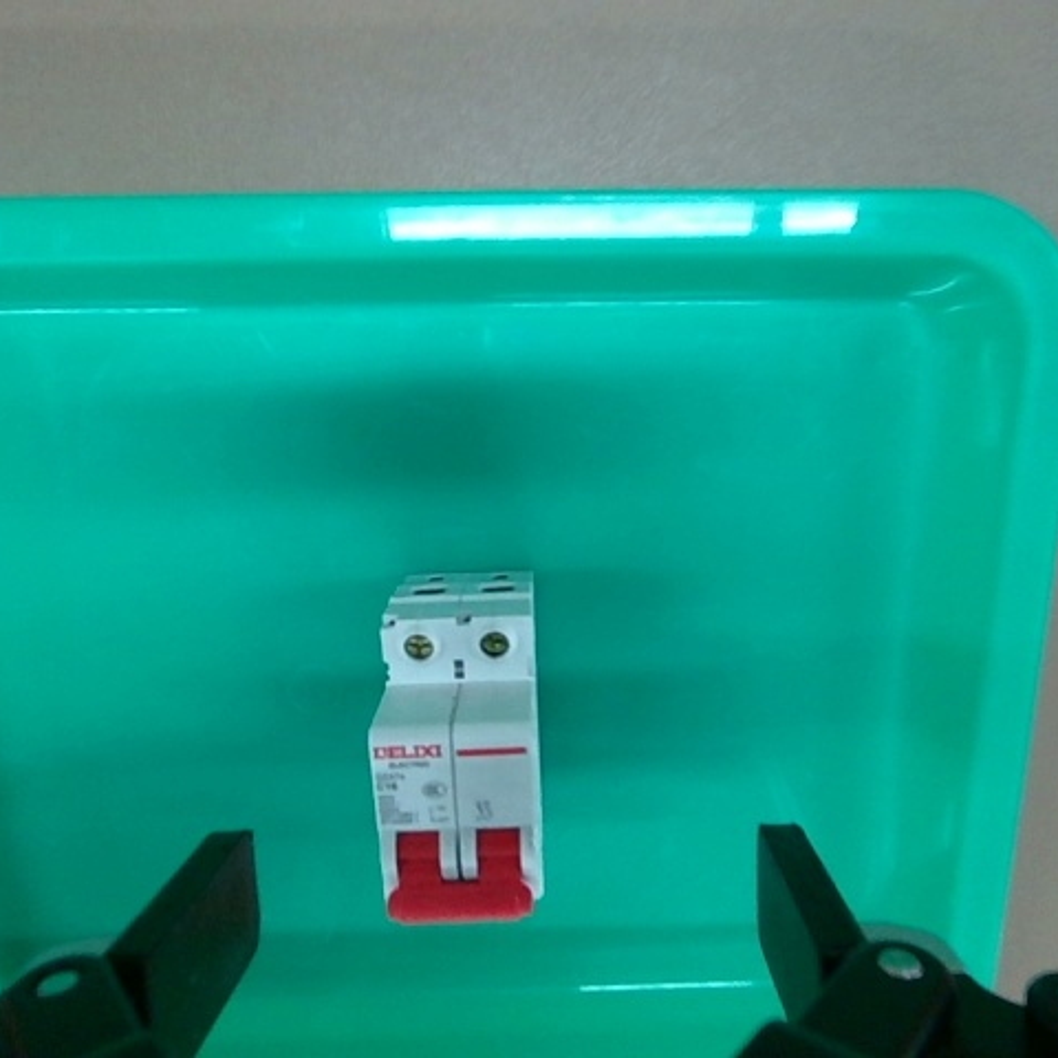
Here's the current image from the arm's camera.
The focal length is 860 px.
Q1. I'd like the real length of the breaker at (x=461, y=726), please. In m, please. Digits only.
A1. 0.085

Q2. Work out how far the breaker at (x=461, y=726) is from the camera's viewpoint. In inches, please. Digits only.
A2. 7.3

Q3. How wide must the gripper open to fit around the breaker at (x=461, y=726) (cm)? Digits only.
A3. 3.6

